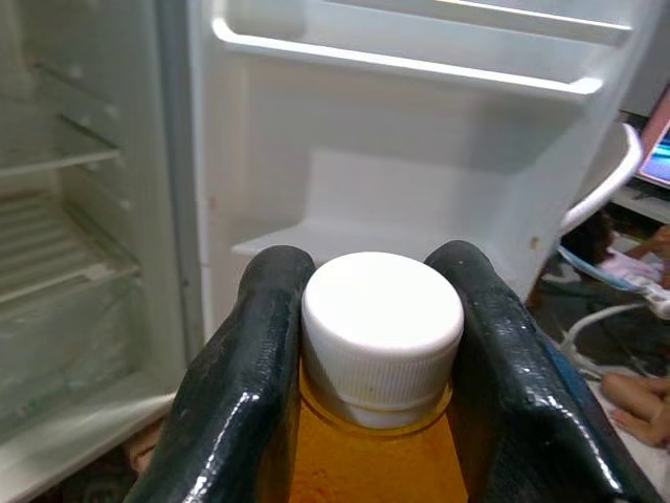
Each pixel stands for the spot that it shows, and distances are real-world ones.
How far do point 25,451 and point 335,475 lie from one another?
724 mm

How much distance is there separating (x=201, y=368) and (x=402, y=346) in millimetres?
31

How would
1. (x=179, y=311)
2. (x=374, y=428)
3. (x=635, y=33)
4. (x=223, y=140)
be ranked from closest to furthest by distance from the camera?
(x=374, y=428) < (x=635, y=33) < (x=223, y=140) < (x=179, y=311)

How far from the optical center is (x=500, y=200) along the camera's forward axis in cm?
46.4

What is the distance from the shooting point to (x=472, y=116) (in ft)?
1.36

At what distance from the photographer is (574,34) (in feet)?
1.07

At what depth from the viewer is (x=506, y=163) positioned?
440 millimetres

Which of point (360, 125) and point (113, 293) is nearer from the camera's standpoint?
point (360, 125)

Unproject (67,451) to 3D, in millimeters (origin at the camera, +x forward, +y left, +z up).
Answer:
(605, 390, -295)

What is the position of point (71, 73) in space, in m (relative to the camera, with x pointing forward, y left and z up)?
(0.543, 0.346, 0.230)

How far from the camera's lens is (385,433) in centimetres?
7.3

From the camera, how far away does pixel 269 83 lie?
399mm

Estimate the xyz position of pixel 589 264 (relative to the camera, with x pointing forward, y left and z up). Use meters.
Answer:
(1.205, -0.744, -0.046)

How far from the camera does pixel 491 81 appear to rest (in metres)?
0.35

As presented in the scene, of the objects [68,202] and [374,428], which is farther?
[68,202]

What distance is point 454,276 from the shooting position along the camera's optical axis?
83 millimetres

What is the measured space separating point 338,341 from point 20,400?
28.40 inches

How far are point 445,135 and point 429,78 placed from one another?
90 mm

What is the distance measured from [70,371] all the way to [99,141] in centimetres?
35.2

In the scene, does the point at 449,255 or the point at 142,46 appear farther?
the point at 142,46

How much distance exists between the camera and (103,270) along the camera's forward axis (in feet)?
1.94

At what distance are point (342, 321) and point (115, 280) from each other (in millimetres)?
636

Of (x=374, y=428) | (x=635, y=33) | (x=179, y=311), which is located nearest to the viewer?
(x=374, y=428)
